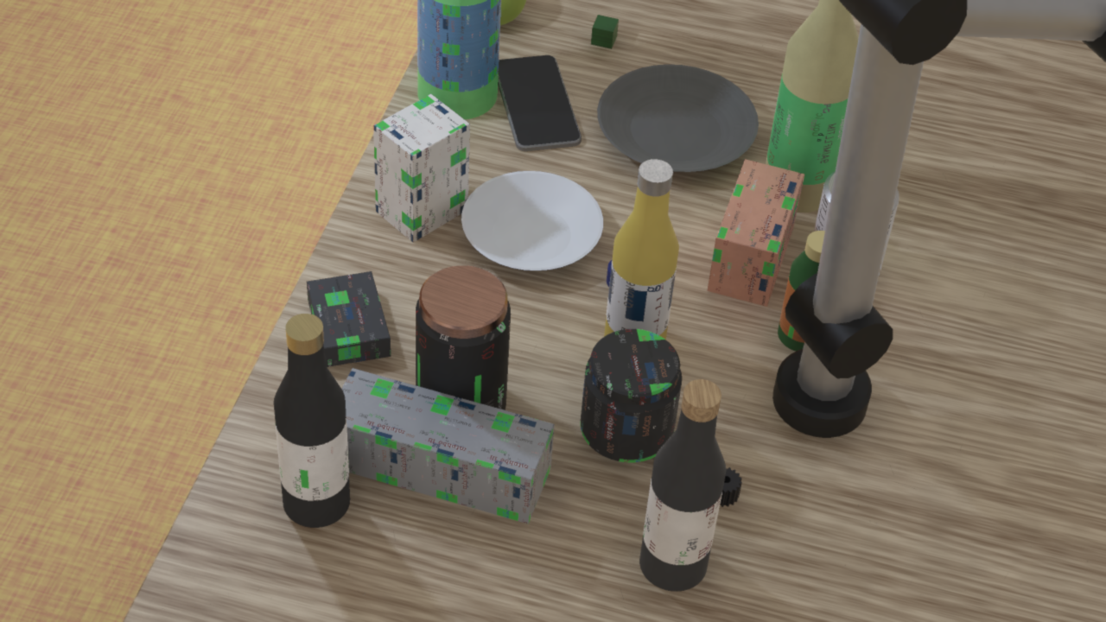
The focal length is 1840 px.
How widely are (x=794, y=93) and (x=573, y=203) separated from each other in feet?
0.833

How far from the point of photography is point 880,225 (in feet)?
5.075

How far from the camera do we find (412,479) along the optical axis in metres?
1.649

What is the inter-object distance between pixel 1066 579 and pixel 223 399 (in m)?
1.357

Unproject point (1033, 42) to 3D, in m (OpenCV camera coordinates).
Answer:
(0.561, -0.313, 2.151)

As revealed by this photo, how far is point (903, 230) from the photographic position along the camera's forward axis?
1.926m

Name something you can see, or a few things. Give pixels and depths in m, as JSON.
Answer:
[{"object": "plate", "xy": [677, 117], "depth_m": 2.023}, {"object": "bottle", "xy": [311, 430], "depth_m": 1.531}]

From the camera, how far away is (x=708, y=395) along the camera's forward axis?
4.771 feet

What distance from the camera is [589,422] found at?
1.681 metres

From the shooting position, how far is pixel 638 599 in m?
1.596

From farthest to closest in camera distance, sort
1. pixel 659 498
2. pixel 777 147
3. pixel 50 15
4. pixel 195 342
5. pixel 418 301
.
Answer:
pixel 50 15
pixel 195 342
pixel 777 147
pixel 418 301
pixel 659 498

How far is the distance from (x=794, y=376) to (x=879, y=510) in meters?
0.150

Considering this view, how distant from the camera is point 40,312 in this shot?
8.914 ft

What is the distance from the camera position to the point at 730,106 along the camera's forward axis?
2.025 meters

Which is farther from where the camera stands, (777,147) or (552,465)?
(777,147)

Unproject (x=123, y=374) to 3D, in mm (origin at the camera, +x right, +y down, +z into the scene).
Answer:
(-615, 91, 2644)

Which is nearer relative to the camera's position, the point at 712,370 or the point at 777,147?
the point at 712,370

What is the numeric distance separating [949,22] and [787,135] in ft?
1.622
